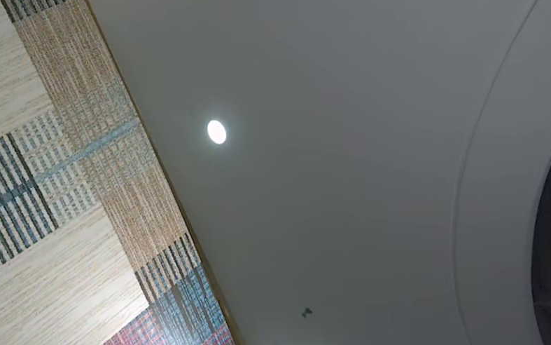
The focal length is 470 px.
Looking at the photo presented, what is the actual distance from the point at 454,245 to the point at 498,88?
22.79 inches

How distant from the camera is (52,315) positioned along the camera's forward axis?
0.671m

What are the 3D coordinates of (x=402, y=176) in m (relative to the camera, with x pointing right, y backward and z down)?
(0.428, -1.941, 0.019)

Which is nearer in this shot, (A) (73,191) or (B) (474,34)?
(A) (73,191)

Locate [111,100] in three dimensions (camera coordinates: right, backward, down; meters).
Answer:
(-0.280, -0.770, -0.117)

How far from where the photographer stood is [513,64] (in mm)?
1580

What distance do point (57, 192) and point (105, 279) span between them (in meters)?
0.161

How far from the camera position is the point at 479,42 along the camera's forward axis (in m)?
1.597

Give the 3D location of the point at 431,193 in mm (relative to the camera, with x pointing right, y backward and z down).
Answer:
(515, -1907, 75)

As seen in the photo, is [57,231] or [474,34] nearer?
[57,231]

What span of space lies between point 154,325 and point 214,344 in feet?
0.496

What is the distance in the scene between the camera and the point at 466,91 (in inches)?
66.15

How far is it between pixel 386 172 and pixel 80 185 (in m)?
1.433

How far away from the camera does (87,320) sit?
0.715 metres

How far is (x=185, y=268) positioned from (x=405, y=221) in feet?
4.328

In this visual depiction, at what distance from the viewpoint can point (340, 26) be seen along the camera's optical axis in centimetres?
179.9

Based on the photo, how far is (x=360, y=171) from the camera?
2.035m

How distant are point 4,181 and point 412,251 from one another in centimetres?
172.4

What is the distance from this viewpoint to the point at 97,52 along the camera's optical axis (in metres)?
0.758

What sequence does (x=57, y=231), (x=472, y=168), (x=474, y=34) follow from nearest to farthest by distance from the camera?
(x=57, y=231), (x=474, y=34), (x=472, y=168)

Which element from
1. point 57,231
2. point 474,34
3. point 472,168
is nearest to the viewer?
point 57,231

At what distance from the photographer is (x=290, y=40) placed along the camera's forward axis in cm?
193.6

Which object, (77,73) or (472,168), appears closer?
(77,73)
